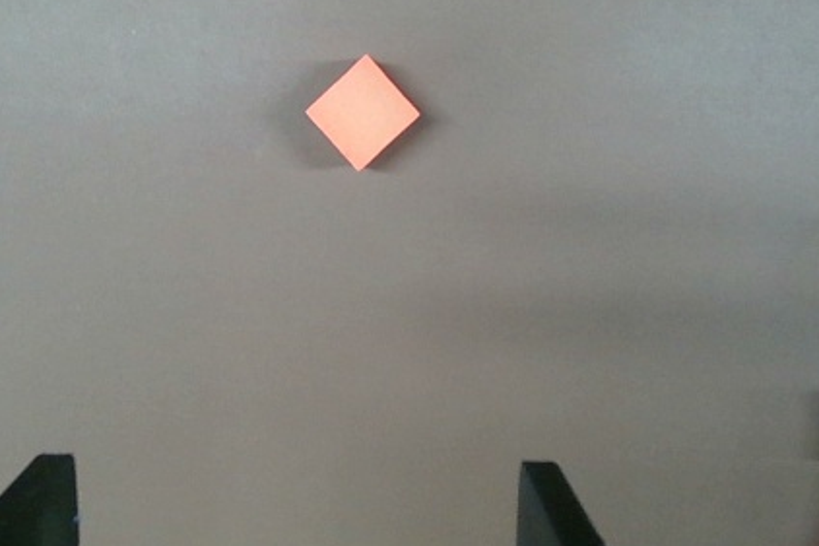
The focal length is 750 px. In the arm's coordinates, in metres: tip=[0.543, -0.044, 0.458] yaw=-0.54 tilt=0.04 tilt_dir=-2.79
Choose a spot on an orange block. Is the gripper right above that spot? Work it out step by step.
Orange block: at (363, 111)
Spot straight below the gripper: (346, 226)
Error right in the picture ≈ 0.016 m
Error up in the picture ≈ 0.092 m
Picture right, in the arm's axes = (cos(yaw), sin(yaw)) = (cos(-0.54), sin(-0.54)) = (0.858, -0.514)
Picture up, in the arm's axes = (-sin(yaw), cos(yaw)) = (0.514, 0.858)
Move = error right × picture right + error up × picture up = 0.016 × (0.858, -0.514) + 0.092 × (0.514, 0.858) = (0.061, 0.071) m
Goal = tip + move = (0.543, -0.044) + (0.061, 0.071) = (0.604, 0.027) m
Length of the move = √(0.061² + 0.071²) = 0.094 m
Lined up (within 0.02 m)? 0.094 ≥ 0.02, so no
